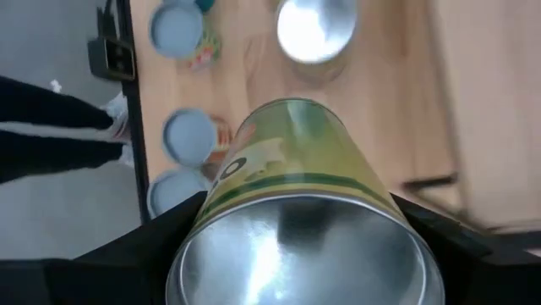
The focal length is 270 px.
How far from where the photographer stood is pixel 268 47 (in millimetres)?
331

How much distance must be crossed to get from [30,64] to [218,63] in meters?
1.582

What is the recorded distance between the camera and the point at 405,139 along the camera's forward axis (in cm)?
30.6

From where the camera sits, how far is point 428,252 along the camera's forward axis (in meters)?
0.072

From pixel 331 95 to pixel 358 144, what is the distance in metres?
0.065

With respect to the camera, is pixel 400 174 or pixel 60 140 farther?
pixel 60 140

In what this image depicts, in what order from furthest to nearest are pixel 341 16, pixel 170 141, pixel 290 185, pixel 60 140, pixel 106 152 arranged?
pixel 106 152 → pixel 60 140 → pixel 170 141 → pixel 341 16 → pixel 290 185

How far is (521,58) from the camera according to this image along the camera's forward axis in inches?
6.12

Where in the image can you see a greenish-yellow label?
(291, 157)

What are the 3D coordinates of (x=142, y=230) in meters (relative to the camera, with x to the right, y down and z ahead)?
(-0.033, 0.020, 0.072)

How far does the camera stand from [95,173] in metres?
1.325

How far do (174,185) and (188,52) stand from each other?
5.64 inches

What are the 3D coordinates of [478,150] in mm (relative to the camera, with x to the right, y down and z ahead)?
(124, -3, 161)

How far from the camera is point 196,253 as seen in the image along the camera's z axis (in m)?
0.074

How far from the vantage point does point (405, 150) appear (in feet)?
1.004

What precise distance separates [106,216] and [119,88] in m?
0.615

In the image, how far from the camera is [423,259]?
75mm

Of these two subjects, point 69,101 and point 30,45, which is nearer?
point 69,101
